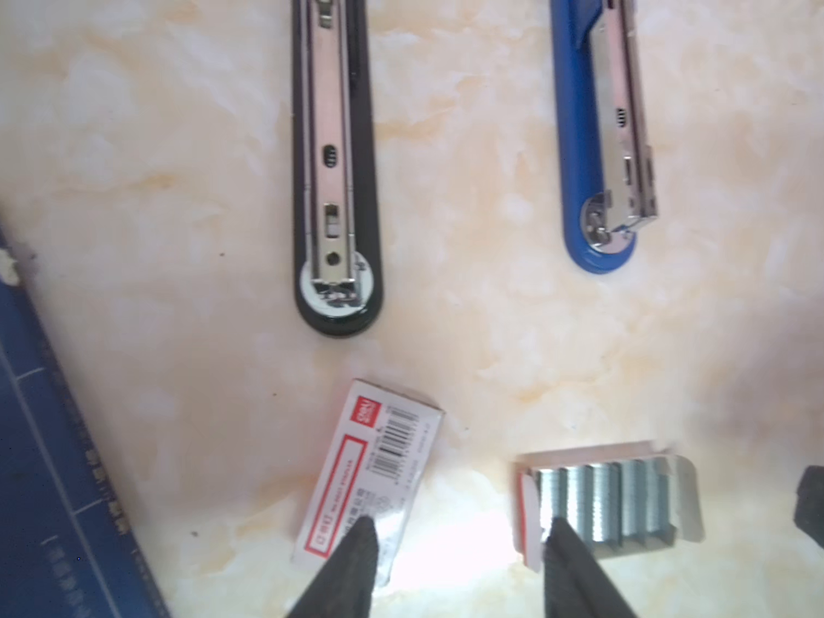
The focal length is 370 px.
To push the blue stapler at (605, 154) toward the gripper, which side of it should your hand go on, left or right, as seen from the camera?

right

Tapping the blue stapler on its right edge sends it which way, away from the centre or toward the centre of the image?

toward the centre

